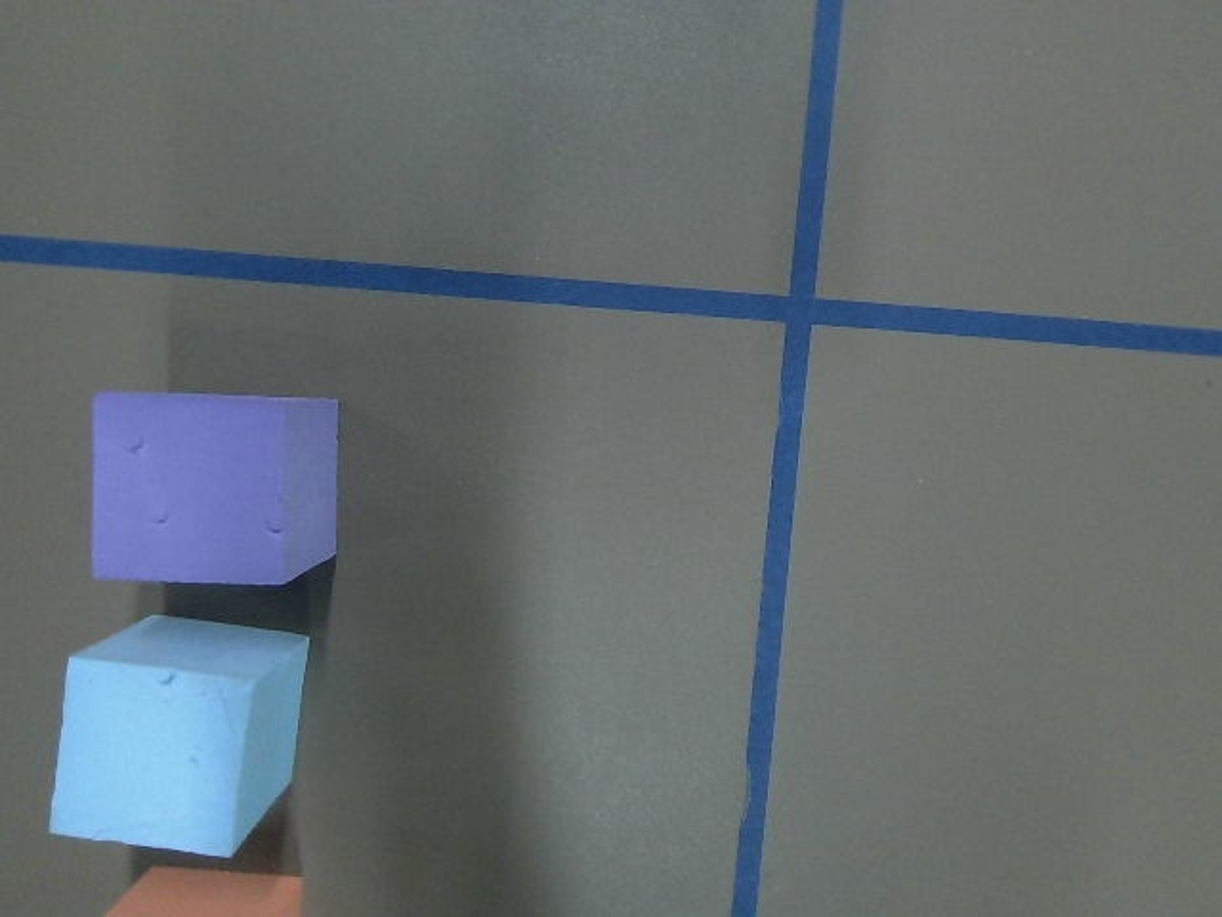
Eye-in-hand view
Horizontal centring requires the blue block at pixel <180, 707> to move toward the right.
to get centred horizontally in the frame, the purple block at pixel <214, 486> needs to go right.
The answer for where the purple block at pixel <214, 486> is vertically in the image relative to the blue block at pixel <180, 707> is up.
